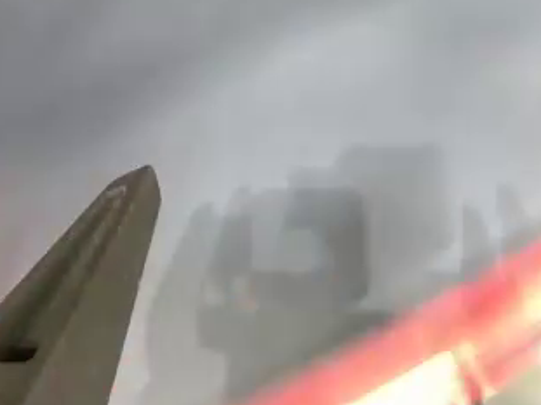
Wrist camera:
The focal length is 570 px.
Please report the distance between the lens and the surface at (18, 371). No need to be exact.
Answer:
About 78 mm from the camera.
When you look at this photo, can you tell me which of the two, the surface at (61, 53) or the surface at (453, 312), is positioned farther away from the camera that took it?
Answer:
It would be the surface at (61, 53).
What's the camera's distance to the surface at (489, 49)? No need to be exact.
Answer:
253 mm from the camera.
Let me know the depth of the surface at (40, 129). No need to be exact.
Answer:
Maybe 269 mm.
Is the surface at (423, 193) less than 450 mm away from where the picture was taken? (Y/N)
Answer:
Y
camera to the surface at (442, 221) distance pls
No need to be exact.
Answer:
I'd estimate 221 mm.
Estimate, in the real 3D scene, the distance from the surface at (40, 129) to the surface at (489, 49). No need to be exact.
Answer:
That's roughly 208 mm.
